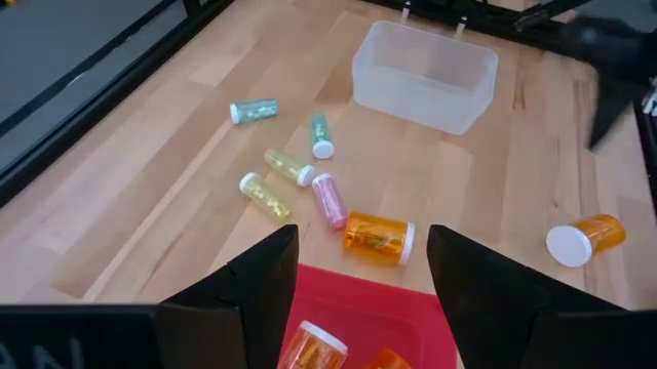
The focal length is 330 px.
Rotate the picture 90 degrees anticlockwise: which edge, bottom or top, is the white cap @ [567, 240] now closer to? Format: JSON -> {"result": "top"}
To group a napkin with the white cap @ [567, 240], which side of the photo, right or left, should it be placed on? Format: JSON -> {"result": "right"}
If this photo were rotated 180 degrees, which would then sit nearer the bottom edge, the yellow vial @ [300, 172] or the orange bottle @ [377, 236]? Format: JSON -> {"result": "the yellow vial"}
